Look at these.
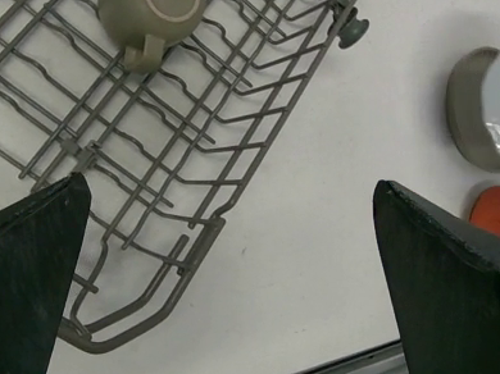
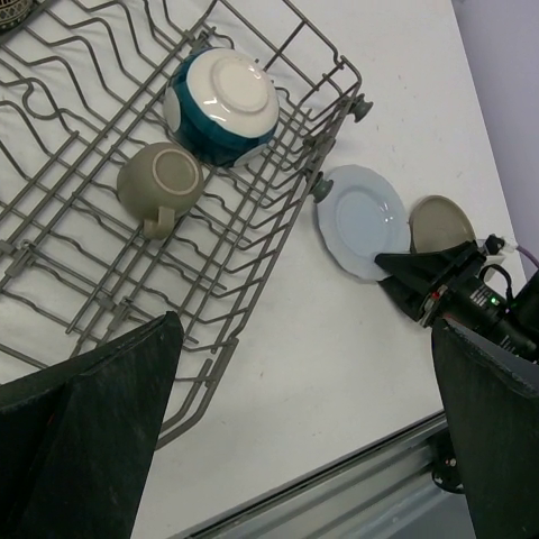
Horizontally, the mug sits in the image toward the left.
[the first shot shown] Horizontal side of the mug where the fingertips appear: right
